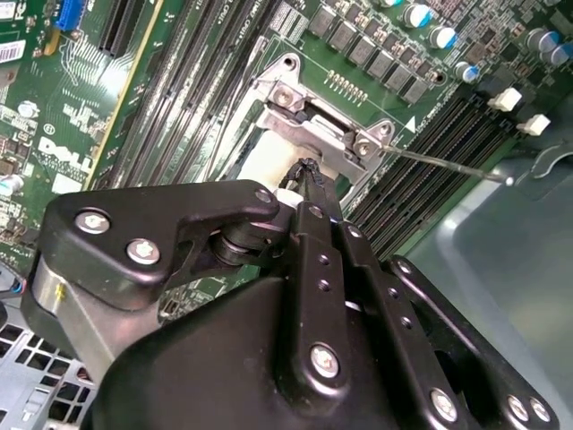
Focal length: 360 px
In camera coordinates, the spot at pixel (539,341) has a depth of 13.3 cm.
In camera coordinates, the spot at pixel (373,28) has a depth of 15.1 cm.
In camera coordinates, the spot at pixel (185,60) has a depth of 15.5 cm.
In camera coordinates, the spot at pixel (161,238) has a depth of 7.8 cm.
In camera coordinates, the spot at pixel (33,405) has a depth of 22.6 cm.
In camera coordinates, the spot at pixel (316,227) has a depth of 11.6 cm.
